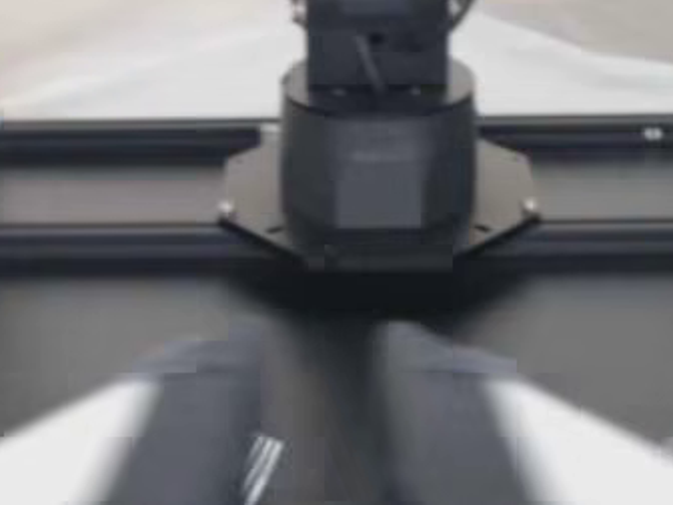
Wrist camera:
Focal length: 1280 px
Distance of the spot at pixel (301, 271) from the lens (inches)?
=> 32.2 in from the camera.
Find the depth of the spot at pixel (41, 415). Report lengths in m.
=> The depth is 0.667 m.
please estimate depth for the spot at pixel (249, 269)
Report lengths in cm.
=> That's 82.0 cm.
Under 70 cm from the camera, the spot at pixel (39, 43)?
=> No
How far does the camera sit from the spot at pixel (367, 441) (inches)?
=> The spot at pixel (367, 441) sits about 25.3 in away.
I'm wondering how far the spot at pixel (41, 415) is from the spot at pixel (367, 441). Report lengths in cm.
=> Looks like 17.4 cm.
